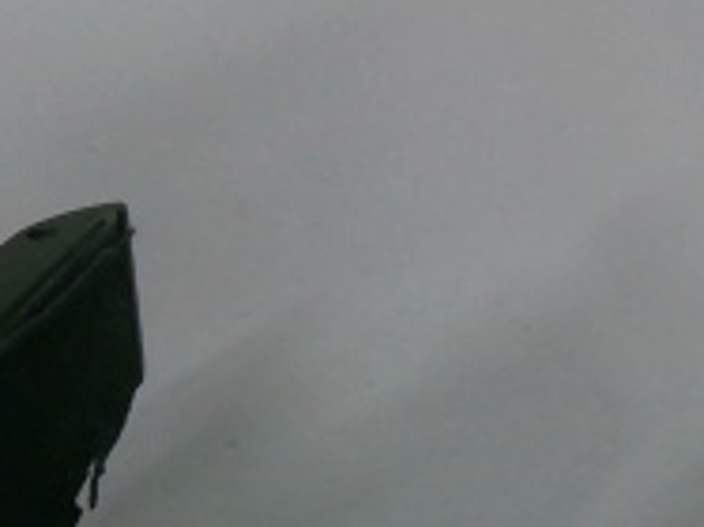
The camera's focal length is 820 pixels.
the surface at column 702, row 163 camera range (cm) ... 14.2
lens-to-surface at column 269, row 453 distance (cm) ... 12.0
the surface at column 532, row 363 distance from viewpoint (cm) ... 12.5
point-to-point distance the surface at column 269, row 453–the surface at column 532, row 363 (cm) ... 4.1
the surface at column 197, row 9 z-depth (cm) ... 15.9
